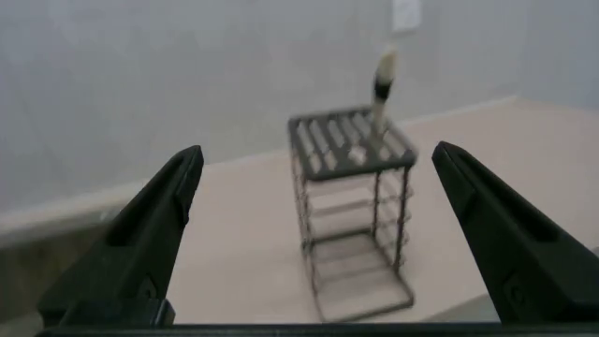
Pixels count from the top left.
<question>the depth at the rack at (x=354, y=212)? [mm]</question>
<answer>538 mm</answer>
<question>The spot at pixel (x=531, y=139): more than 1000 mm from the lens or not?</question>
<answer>no</answer>
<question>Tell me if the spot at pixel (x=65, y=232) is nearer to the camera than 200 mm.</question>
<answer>no</answer>
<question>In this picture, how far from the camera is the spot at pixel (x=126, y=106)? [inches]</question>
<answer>26.6 in</answer>
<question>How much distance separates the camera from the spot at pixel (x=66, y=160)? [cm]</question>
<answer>67.3 cm</answer>
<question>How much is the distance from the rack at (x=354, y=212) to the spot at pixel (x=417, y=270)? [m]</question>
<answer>0.154 m</answer>
